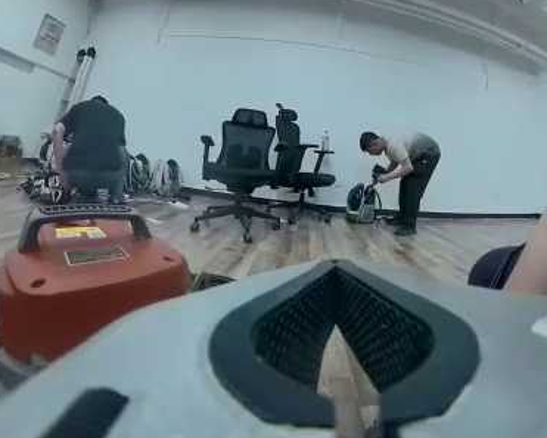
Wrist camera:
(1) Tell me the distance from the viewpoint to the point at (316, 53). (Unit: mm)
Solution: Around 2296 millimeters.
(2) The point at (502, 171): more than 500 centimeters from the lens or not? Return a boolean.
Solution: False
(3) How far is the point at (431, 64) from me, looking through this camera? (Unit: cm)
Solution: Around 204.8 centimeters.
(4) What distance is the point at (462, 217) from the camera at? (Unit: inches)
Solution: Around 97.6 inches.
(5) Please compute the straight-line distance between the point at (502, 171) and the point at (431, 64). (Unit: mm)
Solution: Around 2031 millimeters.
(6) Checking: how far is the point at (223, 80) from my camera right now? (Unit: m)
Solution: Around 2.549 meters.
